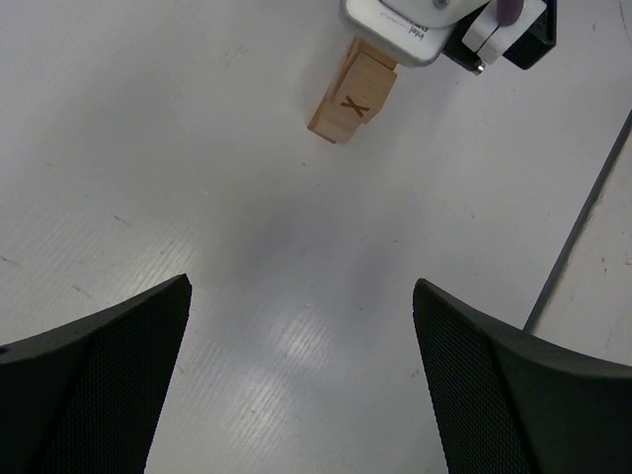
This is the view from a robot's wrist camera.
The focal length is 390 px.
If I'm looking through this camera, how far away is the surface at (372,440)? 13.9 in
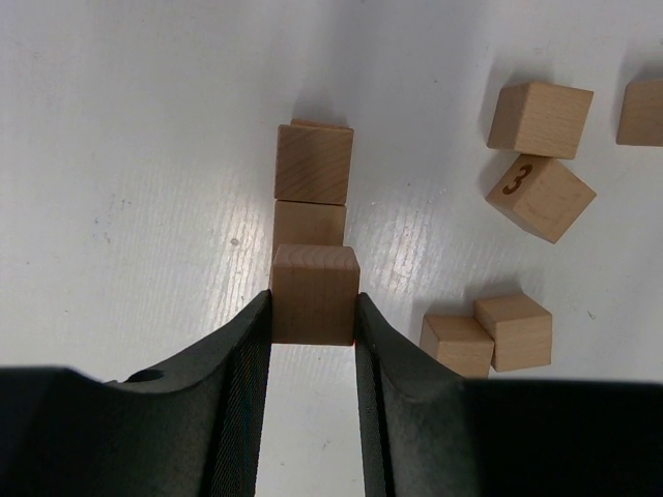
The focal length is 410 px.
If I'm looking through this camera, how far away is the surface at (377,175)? 8.2 in
